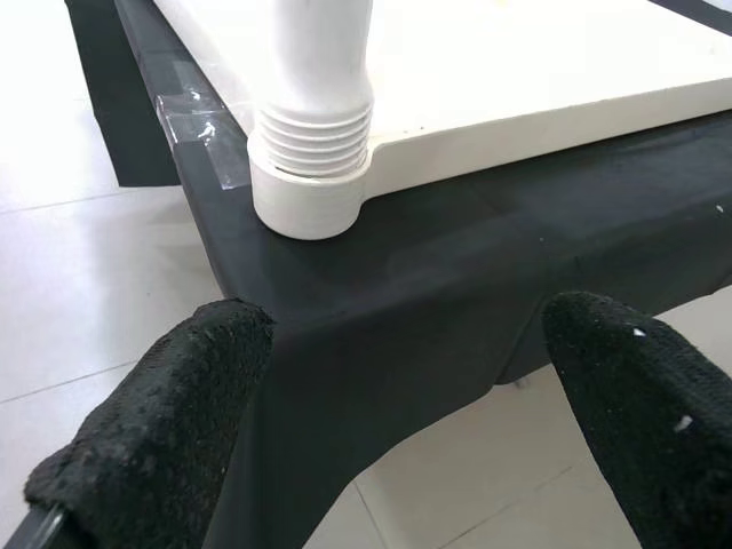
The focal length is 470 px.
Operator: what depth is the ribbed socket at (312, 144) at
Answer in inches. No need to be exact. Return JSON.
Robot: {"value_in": 7}
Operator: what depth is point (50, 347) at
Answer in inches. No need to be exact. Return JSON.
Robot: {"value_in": 34}
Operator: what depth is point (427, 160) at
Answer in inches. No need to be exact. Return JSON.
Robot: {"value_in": 10}
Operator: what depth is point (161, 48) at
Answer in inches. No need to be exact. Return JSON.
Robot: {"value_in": 14}
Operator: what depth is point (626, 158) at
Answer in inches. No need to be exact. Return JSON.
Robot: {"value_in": 13}
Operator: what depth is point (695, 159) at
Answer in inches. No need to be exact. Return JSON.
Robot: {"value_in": 14}
